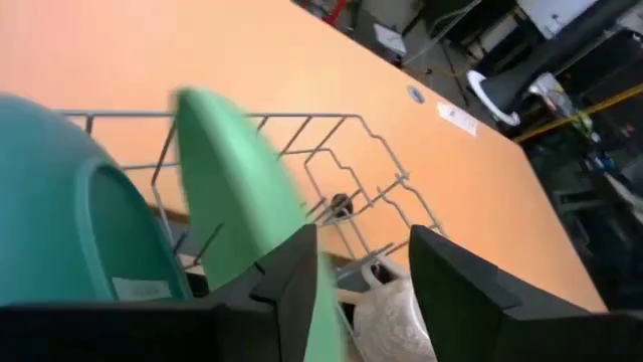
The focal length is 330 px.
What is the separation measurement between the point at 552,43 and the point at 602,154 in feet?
2.367

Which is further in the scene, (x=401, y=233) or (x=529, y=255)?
(x=529, y=255)

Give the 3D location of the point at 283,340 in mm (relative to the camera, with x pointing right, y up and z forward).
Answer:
(-8, -31, 65)

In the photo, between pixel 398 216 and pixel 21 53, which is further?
pixel 398 216

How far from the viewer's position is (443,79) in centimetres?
343.9

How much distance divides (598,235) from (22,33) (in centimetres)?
309.0

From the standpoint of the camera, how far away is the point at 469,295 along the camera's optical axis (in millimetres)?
66

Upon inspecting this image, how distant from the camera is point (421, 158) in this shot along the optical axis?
810 millimetres

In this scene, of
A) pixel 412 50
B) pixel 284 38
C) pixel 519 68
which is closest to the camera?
pixel 284 38

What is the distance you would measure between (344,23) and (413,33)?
3.486 ft

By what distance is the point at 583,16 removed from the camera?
1540 mm

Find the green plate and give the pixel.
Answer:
(237, 205)

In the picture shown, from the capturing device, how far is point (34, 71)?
387mm

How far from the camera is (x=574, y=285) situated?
90.9 cm

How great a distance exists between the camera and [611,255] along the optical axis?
227.2 cm

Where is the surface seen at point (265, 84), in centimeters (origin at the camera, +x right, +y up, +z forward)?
(-11.3, 19.1, 62.6)

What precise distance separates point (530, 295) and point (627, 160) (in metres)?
2.650

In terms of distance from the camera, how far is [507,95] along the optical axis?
1.788 meters
